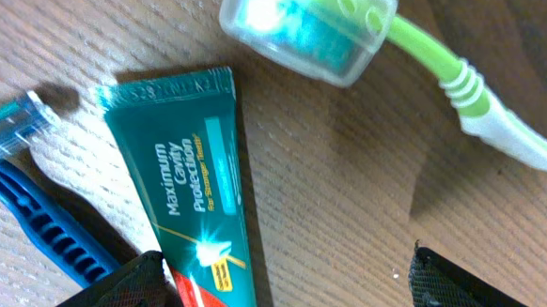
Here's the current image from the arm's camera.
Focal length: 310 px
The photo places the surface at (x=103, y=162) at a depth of 3.7 inches.
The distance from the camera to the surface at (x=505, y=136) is 3.6 inches.
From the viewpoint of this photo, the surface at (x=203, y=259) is 3.6 inches away.
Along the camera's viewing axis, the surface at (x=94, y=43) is 3.2 inches out.
